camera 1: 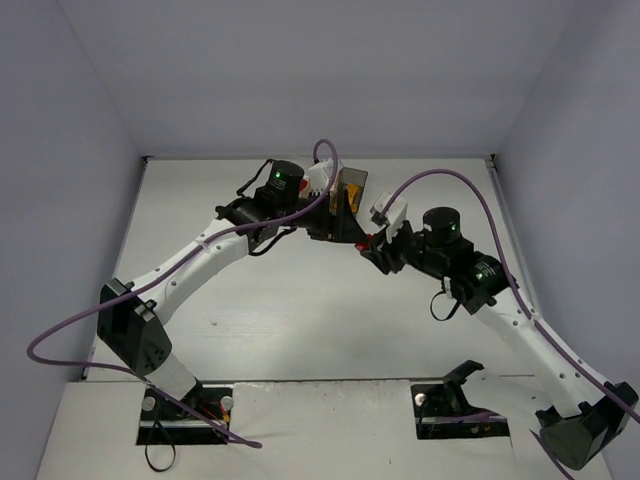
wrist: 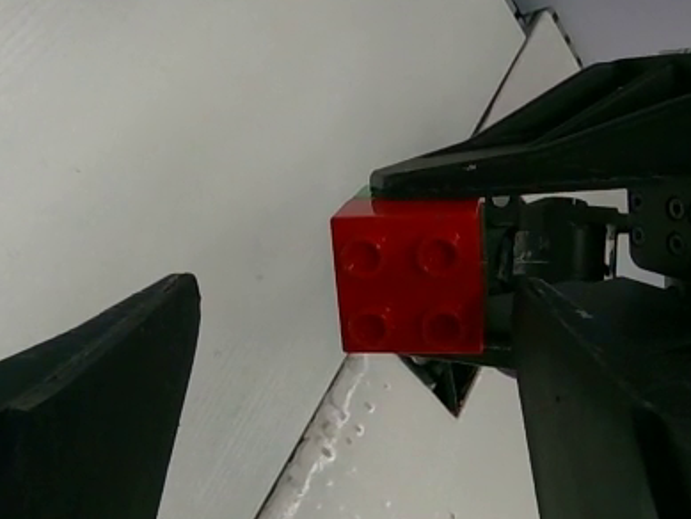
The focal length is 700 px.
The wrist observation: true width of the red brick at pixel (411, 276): 1.2 in.
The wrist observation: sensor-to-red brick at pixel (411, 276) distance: 5.9 in.
